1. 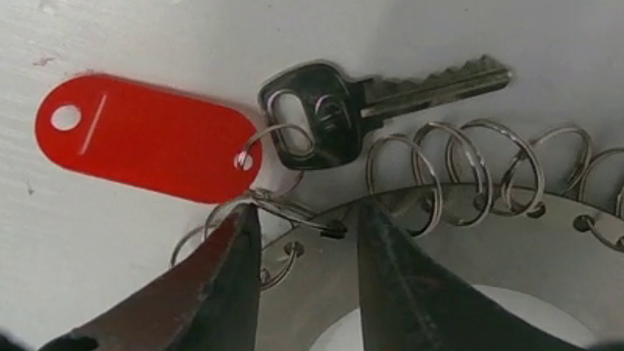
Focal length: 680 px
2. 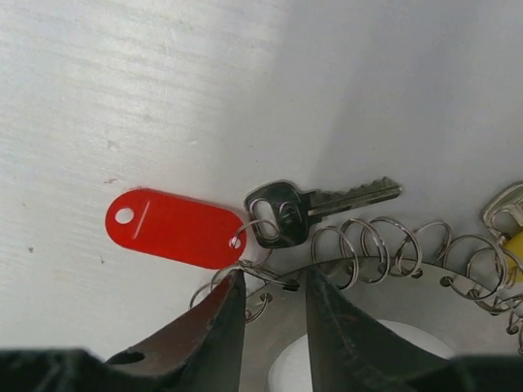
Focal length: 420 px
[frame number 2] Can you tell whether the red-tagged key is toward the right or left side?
left

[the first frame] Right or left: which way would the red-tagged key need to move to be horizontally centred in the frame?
right

